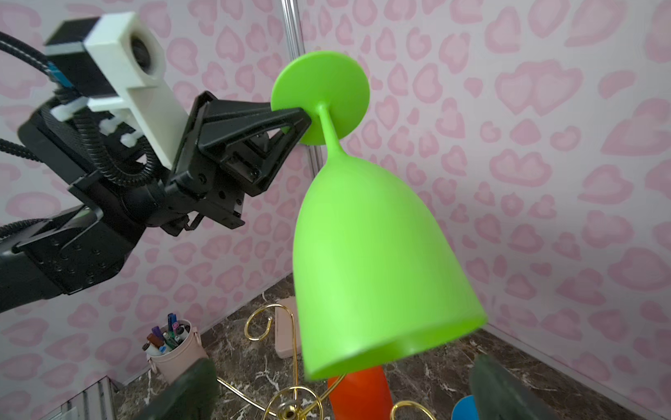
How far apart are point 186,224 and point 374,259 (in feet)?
0.850

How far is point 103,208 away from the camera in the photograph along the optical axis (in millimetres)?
244

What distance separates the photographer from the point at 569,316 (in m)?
0.524

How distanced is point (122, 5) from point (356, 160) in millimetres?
704

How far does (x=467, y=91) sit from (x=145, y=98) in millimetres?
528

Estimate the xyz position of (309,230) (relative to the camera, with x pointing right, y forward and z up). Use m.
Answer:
(-0.011, 0.119, -0.009)

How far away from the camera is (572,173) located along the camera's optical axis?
1.460 ft

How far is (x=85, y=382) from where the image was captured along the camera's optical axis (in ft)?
2.216

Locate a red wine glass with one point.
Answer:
[361, 397]

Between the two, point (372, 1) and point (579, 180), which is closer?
point (579, 180)

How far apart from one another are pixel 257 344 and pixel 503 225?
2.096ft

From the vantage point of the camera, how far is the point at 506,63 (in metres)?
0.463

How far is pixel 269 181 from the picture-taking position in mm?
239

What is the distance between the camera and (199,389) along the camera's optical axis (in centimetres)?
7.5

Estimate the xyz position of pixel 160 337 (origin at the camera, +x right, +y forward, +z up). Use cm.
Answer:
(-39.5, 62.6, -26.9)

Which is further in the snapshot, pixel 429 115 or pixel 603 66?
pixel 429 115

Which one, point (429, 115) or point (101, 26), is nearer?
point (101, 26)

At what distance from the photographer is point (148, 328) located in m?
0.742
